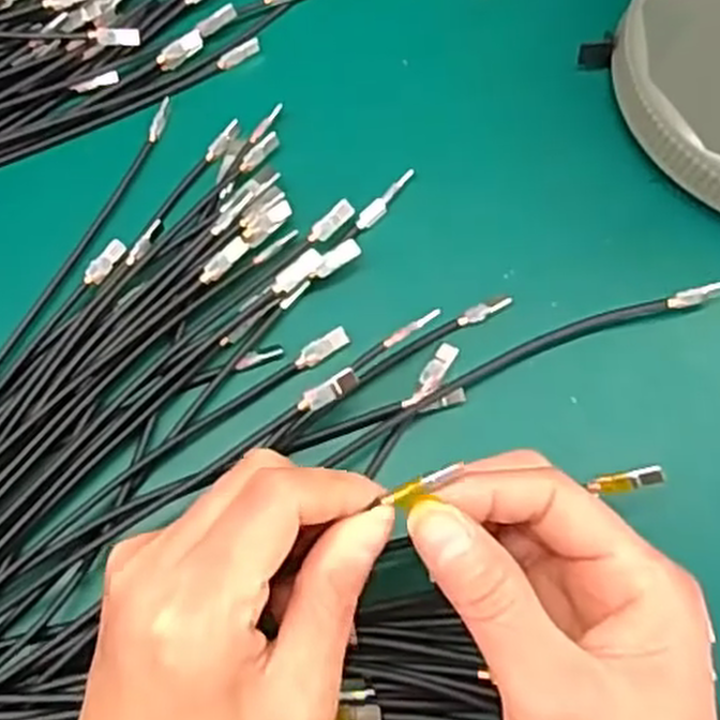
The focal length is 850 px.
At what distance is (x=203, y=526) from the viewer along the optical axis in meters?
0.230

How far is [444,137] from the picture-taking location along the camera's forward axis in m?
0.399

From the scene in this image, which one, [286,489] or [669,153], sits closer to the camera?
[286,489]

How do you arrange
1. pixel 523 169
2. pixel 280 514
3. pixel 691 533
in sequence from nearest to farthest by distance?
pixel 280 514 → pixel 691 533 → pixel 523 169

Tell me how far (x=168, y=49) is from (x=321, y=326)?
0.164 m

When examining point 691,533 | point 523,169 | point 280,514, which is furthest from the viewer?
point 523,169

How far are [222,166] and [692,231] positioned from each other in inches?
8.27

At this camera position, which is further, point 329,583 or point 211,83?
point 211,83

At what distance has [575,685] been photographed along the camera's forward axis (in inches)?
9.10

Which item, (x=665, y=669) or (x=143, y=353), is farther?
(x=143, y=353)

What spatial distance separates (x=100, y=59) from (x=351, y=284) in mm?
174

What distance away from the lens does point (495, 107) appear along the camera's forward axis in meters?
0.404

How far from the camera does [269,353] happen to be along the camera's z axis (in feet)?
1.185

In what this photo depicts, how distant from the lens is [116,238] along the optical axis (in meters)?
0.370

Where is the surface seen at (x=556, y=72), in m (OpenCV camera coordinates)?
(0.095, -0.142, 0.409)

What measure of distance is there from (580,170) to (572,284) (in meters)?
0.057

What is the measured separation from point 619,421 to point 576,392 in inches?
0.75

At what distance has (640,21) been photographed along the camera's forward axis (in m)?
0.384

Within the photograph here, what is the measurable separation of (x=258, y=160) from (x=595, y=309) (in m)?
0.161

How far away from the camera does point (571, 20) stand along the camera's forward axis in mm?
419

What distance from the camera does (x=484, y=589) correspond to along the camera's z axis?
0.239 metres

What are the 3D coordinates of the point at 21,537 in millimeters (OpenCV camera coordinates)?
(-134, 67, 333)

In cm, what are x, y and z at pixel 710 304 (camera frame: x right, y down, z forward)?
(14.3, -2.7, 37.2)
